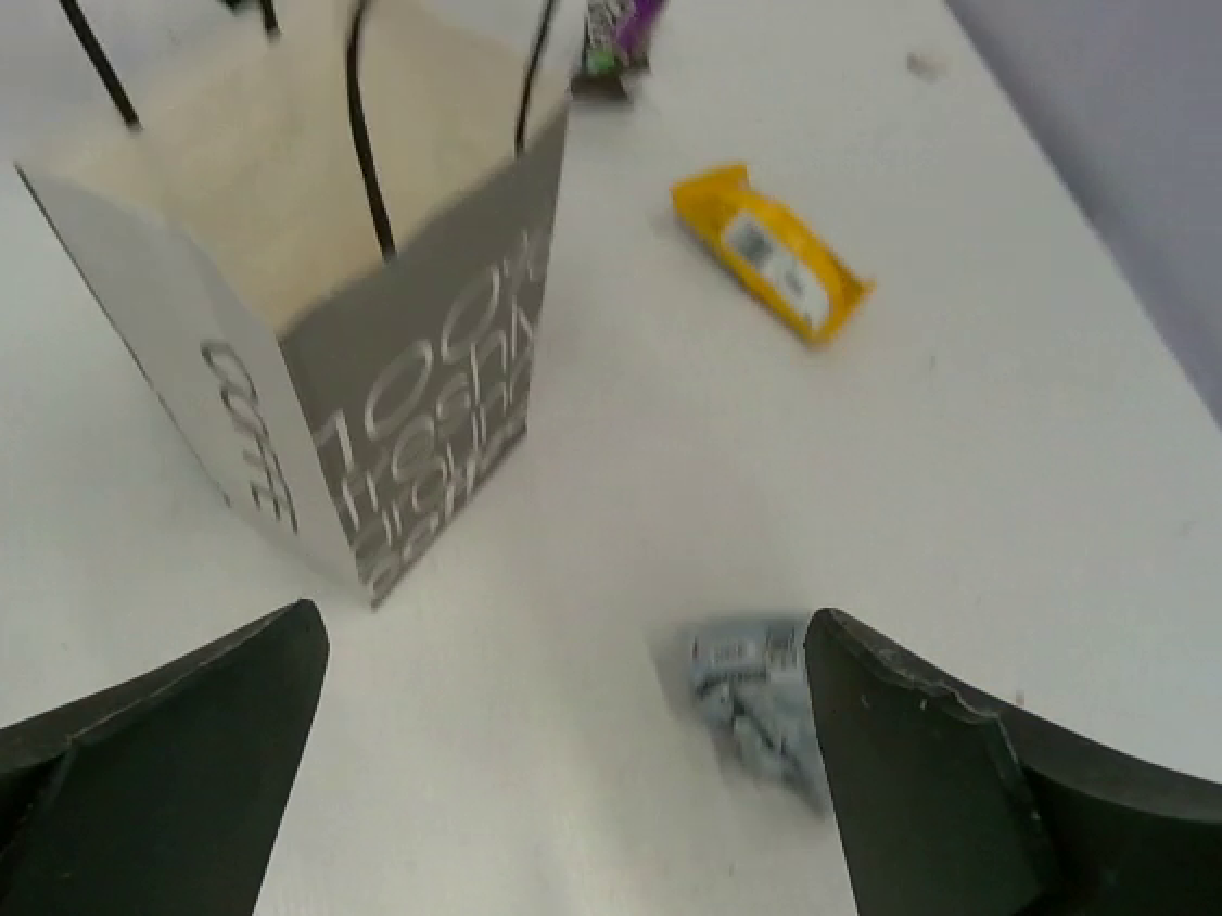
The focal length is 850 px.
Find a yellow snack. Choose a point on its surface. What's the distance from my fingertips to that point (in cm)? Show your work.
Where the fingertips would meet: at (563, 628), depth ≈ 14.9 cm
Yellow snack: at (788, 270), depth ≈ 50.2 cm
Ahead = object depth - fingertip depth = 50.2 - 14.9 = 35.3 cm
Right of the fingertips ≈ 11.8 cm
Down from the fingertips ≈ -17.3 cm
Distance = sqrt(ahead^2 + right^2 + down^2) = sqrt(35.3^2 + 11.8^2 + (-17.3)^2) = 41.0 cm
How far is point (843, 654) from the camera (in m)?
0.13
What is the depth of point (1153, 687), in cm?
45.1
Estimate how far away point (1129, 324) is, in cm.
55.1
